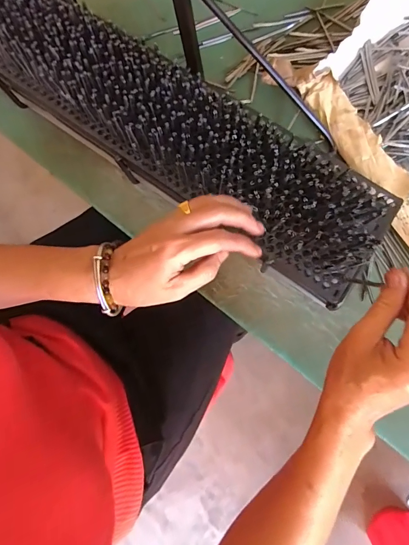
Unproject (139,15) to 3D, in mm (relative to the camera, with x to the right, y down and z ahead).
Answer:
(-116, -470, 584)

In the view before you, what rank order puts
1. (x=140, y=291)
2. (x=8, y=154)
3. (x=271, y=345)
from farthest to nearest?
(x=8, y=154) > (x=271, y=345) > (x=140, y=291)

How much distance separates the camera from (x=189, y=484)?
104.1 centimetres

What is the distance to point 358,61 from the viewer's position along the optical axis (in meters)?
0.476

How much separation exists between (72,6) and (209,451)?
3.508 feet

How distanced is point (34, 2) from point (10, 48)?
7.2cm

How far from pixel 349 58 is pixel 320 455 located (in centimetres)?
51.1

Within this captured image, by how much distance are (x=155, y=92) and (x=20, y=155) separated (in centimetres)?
100.8

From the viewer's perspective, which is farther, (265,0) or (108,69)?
(265,0)

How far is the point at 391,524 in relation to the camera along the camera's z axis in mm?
902

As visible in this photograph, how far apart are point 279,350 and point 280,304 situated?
0.056 meters

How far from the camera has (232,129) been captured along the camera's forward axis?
35.9 centimetres

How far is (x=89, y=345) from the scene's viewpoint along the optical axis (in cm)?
46.5

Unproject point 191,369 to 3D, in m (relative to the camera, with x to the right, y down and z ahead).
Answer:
(-0.012, 0.121, 0.491)

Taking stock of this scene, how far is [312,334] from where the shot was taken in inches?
17.35

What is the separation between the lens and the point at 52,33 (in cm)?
40.8

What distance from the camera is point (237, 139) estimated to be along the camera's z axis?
35.7 centimetres

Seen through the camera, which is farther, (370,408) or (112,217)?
(112,217)

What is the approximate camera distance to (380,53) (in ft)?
1.554

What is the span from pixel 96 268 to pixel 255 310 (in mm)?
220

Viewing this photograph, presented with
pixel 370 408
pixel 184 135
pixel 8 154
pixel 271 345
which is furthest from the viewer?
pixel 8 154

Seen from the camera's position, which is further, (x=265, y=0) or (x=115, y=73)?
(x=265, y=0)

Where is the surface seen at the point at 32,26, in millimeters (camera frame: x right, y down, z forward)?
(-209, -305, 412)
